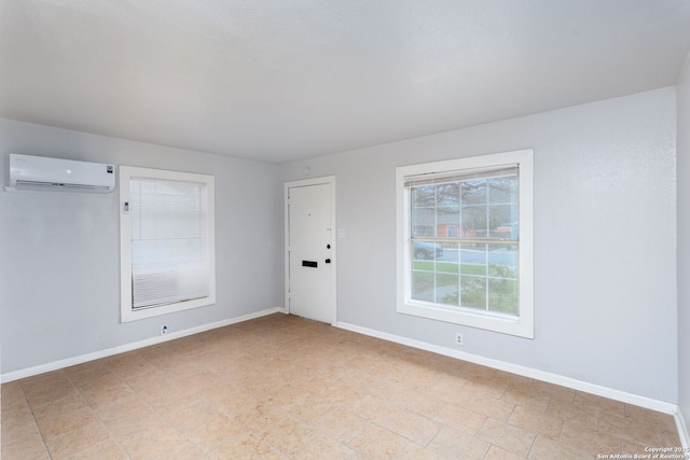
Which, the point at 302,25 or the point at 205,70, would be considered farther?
the point at 205,70

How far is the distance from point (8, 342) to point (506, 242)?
4793 millimetres

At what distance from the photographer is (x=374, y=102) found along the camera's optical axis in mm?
2742

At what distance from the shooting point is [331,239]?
475cm

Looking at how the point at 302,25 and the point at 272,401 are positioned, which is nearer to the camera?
the point at 302,25

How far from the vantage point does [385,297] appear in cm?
416

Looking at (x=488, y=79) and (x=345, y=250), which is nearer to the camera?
(x=488, y=79)

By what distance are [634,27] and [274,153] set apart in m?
3.83

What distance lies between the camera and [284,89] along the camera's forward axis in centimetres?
248

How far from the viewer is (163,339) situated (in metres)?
4.12

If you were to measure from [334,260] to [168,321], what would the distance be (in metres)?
2.26

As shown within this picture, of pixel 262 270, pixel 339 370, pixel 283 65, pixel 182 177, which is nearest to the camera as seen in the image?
pixel 283 65

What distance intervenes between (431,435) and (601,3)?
263 centimetres

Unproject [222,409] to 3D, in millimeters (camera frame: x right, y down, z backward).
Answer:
(-959, 1412, -2600)

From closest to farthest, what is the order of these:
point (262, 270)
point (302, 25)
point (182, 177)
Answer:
point (302, 25)
point (182, 177)
point (262, 270)

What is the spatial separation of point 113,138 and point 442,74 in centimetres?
359

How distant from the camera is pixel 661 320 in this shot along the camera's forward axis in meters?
2.51

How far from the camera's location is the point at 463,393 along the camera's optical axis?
9.21 feet

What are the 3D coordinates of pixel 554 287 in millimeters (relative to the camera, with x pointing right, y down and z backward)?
(1872, 510, -2959)

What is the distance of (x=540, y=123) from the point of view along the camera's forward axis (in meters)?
3.01

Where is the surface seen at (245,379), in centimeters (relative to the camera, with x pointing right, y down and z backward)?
(-94, 141, -312)

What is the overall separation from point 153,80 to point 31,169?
181 cm

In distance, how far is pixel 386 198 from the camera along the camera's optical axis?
4117mm
